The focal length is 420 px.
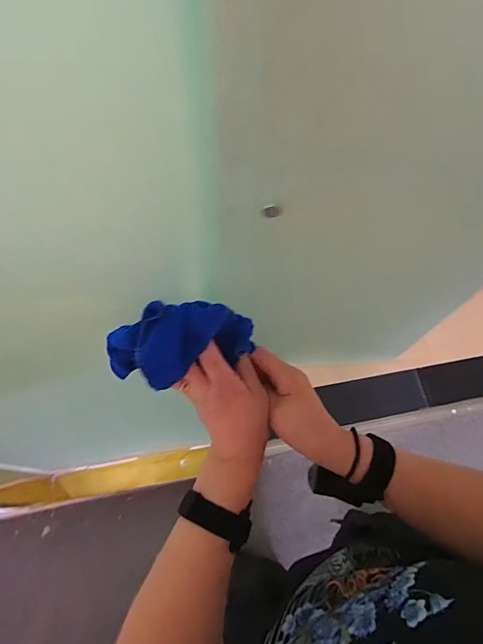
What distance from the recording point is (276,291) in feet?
3.077

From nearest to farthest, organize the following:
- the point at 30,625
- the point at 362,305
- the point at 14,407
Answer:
the point at 362,305 → the point at 14,407 → the point at 30,625

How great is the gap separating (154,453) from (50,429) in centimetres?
29.8

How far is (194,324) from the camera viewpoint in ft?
1.107

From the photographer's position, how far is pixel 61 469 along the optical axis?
110.9cm

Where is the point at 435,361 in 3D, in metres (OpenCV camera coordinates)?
(0.658, 0.135, 1.429)

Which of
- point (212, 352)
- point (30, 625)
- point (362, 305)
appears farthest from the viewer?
point (30, 625)

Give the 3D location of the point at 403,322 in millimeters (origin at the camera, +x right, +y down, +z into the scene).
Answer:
(325, 2, 842)

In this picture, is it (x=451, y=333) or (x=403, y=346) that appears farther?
(x=451, y=333)

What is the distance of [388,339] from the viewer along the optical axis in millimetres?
884

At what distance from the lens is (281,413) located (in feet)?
1.290

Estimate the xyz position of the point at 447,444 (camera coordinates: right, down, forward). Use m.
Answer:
(0.646, 0.384, 1.320)

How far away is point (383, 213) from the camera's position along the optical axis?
75.7 cm

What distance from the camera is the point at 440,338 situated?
142.1 cm

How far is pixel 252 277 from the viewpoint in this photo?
933mm

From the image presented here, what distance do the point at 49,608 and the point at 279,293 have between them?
111.6 centimetres

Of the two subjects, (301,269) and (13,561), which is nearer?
(301,269)

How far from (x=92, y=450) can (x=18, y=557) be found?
41.2 cm

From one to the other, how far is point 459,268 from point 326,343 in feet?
1.068

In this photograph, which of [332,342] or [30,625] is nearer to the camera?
[332,342]

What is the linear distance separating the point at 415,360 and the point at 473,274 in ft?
2.617

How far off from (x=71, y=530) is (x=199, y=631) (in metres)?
1.102

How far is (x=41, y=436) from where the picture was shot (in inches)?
42.00
